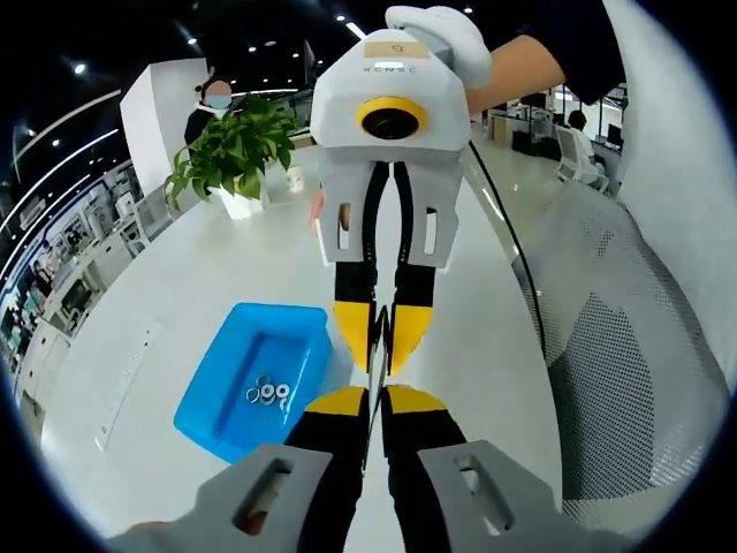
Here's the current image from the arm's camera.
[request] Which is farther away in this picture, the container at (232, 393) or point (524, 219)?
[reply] Point (524, 219)
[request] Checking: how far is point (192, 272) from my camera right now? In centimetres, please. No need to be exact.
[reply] 44 centimetres
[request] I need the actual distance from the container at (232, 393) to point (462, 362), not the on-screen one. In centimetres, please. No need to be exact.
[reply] 25 centimetres
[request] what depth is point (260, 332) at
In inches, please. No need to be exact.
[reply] 11 inches
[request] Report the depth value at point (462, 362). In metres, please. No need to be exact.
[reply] 0.22 metres
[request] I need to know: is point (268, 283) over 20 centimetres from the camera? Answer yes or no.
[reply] Yes
